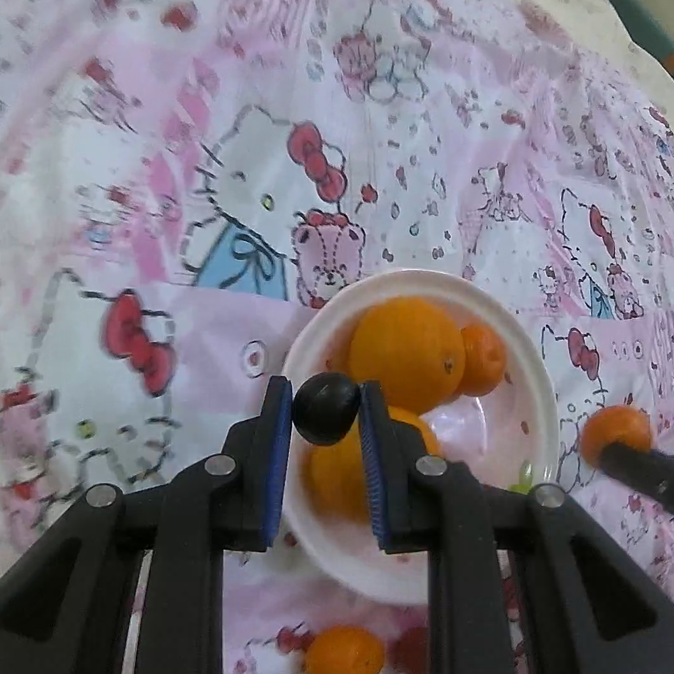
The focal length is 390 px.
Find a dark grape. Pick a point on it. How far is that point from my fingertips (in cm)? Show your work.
Where the fingertips would meet: at (322, 394), depth: about 13.1 cm
Dark grape: at (326, 408), depth: about 11.5 cm
Ahead = object depth - fingertip depth = 11.5 - 13.1 = -1.6 cm
Right of the fingertips: about 0.1 cm
Down from the fingertips: about 0.1 cm
Distance = sqrt(ahead^2 + right^2 + down^2) = sqrt((-1.6)^2 + 0.1^2 + 0.1^2) = 1.6 cm
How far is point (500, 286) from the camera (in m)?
0.27
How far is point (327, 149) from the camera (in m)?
0.25
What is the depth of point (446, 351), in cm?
18.7
